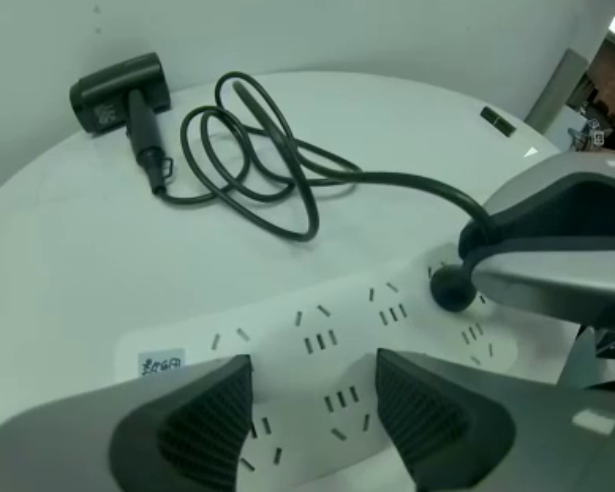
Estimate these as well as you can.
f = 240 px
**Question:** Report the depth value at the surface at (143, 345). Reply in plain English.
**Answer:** The surface at (143, 345) lies at roughly 11.8cm from the camera.

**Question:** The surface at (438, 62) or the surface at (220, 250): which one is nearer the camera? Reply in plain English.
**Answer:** Between the surface at (220, 250) and the surface at (438, 62), the nearer to the camera turns out to be the surface at (220, 250).

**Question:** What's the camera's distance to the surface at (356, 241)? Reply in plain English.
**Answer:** Looking through the camera, the surface at (356, 241) is about 18.1cm away.

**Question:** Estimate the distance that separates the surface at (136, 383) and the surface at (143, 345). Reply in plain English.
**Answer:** The distance of the surface at (136, 383) from the surface at (143, 345) is about 7.6cm.

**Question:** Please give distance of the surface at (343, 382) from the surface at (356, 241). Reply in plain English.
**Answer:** In the real scene, the surface at (343, 382) and the surface at (356, 241) are separated by 10.1cm, point to point.

